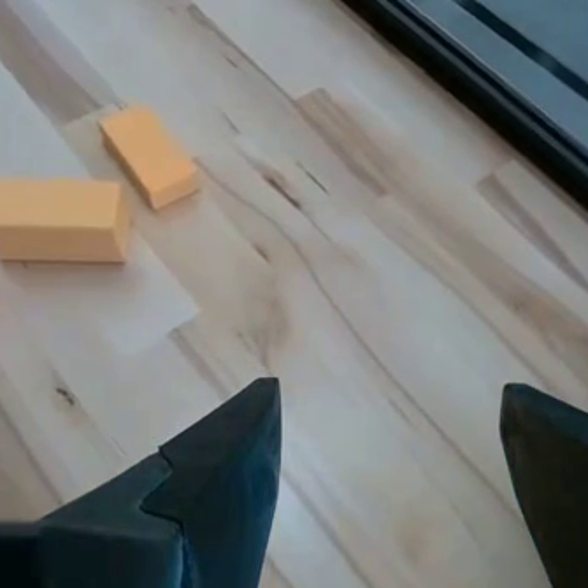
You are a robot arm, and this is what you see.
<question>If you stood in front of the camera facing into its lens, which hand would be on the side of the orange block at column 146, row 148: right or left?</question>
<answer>right</answer>
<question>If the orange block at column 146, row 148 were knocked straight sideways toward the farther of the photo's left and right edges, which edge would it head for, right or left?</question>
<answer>right</answer>
